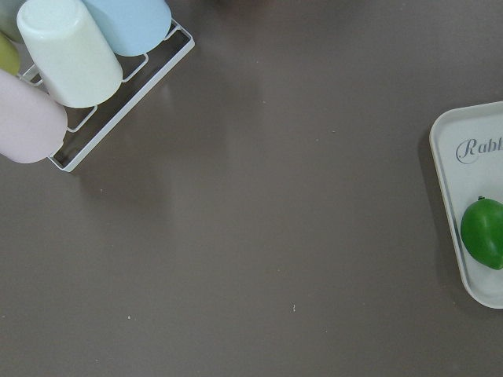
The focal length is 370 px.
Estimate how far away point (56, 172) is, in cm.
44.7
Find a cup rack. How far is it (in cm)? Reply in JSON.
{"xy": [111, 113], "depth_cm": 45.1}
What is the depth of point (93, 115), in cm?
45.2
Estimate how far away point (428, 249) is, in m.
0.405
